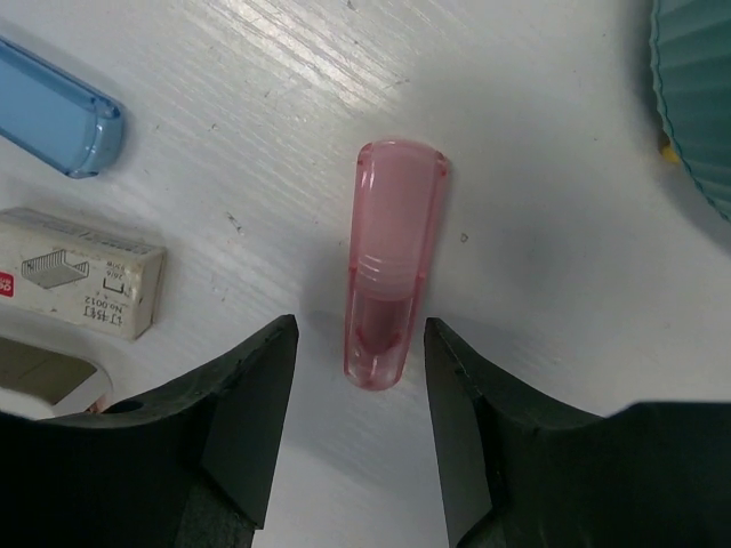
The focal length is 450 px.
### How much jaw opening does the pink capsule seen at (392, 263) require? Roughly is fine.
3 centimetres or so.

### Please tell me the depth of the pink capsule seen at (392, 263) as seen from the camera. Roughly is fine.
15 centimetres, roughly.

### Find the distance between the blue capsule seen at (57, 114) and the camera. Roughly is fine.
I'd say 13 centimetres.

